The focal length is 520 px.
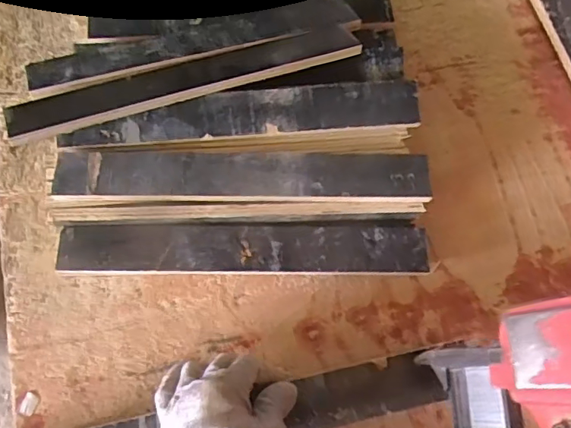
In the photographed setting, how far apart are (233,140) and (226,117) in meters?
0.025

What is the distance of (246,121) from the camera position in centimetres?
53.2

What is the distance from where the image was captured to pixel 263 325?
527 mm

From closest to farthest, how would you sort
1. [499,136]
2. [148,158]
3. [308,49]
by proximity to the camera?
[148,158]
[308,49]
[499,136]

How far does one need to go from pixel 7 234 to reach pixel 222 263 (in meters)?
0.243

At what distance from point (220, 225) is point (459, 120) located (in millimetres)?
314

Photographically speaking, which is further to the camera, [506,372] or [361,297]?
[361,297]

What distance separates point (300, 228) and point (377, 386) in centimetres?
17.3

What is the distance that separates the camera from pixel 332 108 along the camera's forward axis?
54.0 centimetres

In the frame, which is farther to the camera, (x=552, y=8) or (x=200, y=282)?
(x=552, y=8)

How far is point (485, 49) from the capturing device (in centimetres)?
66.8

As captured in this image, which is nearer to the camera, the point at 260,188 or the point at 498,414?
the point at 498,414

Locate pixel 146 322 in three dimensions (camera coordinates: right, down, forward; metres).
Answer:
(-0.143, 0.112, 0.521)

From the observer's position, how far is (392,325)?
0.538m

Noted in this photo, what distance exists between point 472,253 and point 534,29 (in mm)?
313

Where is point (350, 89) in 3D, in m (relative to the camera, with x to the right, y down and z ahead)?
(0.067, -0.130, 0.541)

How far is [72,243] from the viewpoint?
51.3cm

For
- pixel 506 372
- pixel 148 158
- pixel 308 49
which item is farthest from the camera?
pixel 308 49

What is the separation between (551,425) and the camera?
0.328m

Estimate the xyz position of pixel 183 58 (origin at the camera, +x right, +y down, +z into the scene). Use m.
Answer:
(-0.108, -0.165, 0.537)

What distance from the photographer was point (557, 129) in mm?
632

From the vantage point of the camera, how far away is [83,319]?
0.518 metres

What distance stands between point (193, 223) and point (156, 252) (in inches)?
1.86
